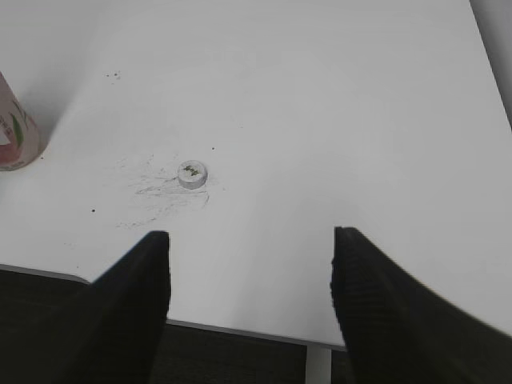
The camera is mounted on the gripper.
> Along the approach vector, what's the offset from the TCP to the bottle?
Around 11.0 inches
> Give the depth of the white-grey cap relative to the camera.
Around 15.9 inches
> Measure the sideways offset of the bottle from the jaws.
Left: 8.9 inches
